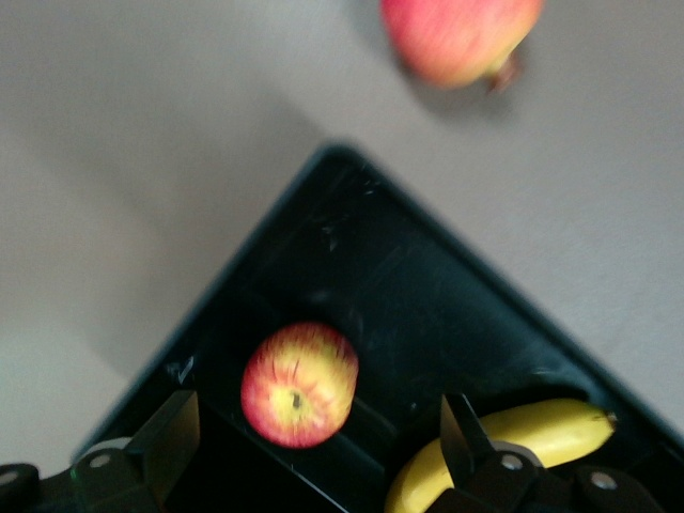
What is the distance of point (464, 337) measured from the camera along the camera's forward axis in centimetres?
29.4

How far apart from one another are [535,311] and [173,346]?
0.882ft

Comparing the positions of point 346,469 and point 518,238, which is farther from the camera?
point 346,469

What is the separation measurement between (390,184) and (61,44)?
240 millimetres

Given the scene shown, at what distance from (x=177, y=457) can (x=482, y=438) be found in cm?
9.6

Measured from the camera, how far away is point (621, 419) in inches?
11.66

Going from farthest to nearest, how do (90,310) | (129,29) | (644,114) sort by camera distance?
1. (90,310)
2. (129,29)
3. (644,114)

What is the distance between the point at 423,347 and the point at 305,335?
9.4 cm

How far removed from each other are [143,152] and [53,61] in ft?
0.272

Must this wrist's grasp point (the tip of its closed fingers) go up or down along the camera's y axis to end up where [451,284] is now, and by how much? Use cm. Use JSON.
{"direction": "up", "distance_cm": 4.6}

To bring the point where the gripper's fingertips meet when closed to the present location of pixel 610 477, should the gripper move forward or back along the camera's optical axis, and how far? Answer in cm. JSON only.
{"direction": "back", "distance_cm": 6.8}

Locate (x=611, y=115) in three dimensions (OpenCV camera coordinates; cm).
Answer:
(16.2, -8.8, 24.9)

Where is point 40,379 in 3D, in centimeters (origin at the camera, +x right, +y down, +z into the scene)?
(-25.6, 10.0, 34.4)

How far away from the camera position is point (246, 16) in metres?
0.258

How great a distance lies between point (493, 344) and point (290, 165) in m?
0.189

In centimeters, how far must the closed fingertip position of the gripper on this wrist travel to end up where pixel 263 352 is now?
9.4

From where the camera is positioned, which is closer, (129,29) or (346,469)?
(129,29)

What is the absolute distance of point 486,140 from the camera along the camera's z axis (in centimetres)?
26.0

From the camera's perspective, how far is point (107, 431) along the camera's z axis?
9.30 inches

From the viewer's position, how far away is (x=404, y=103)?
0.260m

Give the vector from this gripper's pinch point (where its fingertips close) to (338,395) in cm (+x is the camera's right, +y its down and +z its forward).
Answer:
(0.6, 1.7, 7.8)

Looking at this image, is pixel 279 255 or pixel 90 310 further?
pixel 90 310

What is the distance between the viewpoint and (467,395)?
0.999ft

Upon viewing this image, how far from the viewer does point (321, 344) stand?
25.0cm

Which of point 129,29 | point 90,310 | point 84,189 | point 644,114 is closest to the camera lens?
point 644,114

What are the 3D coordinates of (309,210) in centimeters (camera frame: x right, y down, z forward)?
(-2.5, -3.5, 28.3)

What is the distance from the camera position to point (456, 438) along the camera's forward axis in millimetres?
128
